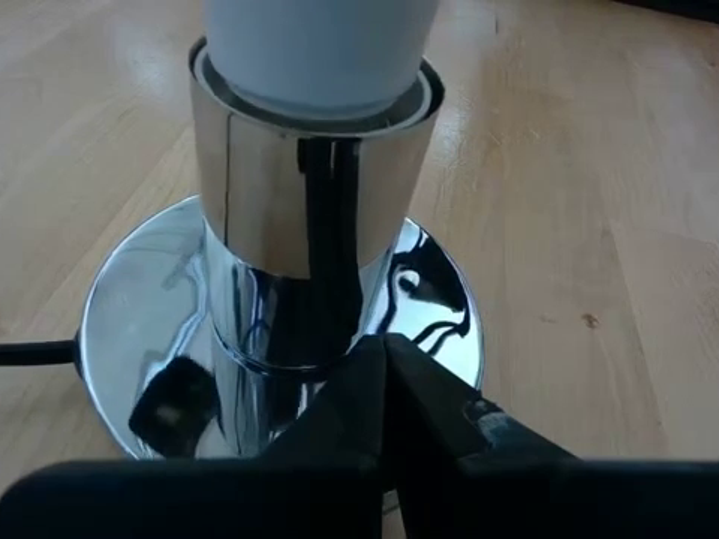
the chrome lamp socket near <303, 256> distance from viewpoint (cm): 8.6
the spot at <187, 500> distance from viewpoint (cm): 3.5
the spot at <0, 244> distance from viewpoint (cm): 16.5
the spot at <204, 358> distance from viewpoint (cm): 11.6
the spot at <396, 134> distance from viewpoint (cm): 7.5
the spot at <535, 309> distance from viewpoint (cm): 17.9
